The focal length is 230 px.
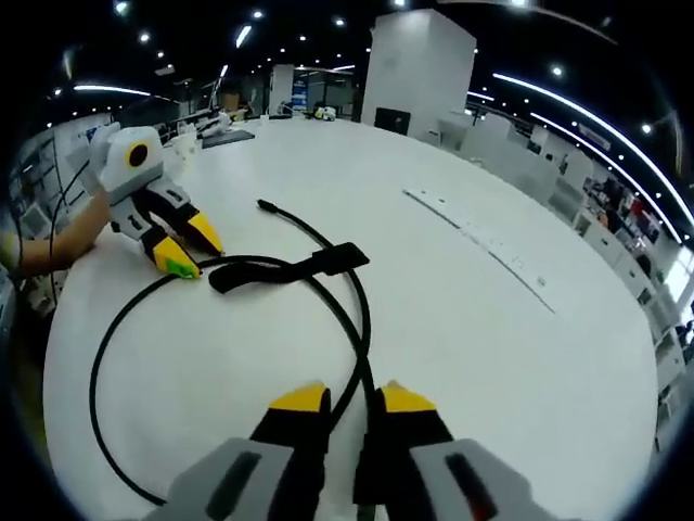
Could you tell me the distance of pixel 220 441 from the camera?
0.286 ft

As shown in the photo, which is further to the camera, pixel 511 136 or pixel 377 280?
pixel 511 136

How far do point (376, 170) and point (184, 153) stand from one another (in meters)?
0.46

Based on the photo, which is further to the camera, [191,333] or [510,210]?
[510,210]

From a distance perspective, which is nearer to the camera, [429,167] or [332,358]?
[332,358]

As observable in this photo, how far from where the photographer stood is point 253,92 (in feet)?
13.09

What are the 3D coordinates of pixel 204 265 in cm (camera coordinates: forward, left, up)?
(18.0, 13.4, 0.9)

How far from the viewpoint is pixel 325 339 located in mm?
148

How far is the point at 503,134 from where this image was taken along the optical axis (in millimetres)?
1469

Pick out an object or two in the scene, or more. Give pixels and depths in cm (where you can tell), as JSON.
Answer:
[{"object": "cable", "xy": [100, 358]}, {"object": "strap", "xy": [287, 268], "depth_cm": 18.7}, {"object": "strip", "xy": [478, 236], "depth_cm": 27.9}]

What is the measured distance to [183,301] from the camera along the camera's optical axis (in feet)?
0.50

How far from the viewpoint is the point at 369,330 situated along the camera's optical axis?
0.498 ft

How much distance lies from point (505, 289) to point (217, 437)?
28.1cm

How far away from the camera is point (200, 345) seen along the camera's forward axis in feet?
0.42

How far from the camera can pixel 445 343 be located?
0.504 feet

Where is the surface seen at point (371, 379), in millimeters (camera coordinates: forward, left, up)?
(127, -13, -63)

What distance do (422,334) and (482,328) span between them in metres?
0.06

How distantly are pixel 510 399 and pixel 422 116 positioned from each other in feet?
9.87
